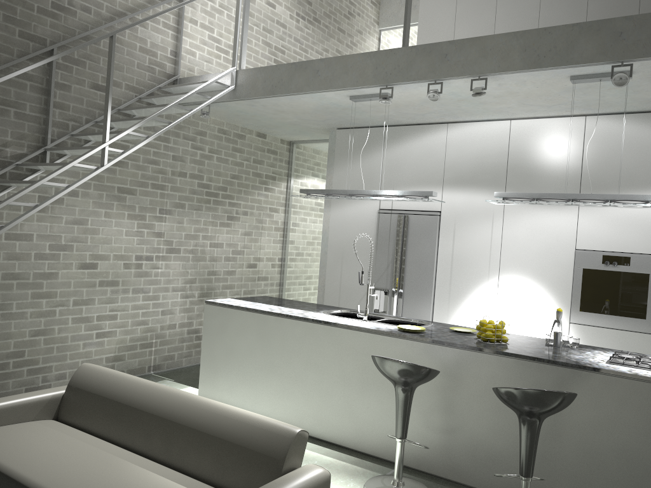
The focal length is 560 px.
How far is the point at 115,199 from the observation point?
18.8 feet

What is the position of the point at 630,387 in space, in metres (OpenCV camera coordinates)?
(1.83, 0.86, 3.37)

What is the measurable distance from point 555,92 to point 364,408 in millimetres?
3015

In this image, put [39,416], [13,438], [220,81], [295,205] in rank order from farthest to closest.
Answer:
[295,205]
[220,81]
[39,416]
[13,438]

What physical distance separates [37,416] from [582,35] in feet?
14.5

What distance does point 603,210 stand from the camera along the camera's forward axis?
5.21 metres

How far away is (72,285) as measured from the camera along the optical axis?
542cm

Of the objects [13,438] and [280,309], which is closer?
[13,438]

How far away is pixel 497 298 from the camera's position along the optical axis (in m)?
5.72

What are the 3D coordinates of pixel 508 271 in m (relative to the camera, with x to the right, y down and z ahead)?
(1.84, 0.28, 5.67)

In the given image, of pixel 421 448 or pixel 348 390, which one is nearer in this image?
pixel 421 448

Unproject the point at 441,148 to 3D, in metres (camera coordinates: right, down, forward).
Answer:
(1.26, -1.04, 6.11)

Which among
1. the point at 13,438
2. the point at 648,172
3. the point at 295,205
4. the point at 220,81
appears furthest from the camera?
the point at 295,205

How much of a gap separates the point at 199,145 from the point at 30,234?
2.24 m

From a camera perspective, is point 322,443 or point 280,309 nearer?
point 322,443

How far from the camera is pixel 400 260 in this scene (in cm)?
629

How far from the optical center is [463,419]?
155 inches

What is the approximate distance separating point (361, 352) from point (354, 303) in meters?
2.26

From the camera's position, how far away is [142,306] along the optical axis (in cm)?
611

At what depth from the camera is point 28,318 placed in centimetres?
508

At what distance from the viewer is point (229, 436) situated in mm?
2871

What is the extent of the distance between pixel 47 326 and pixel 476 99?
4457mm

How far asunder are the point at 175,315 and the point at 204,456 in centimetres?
379
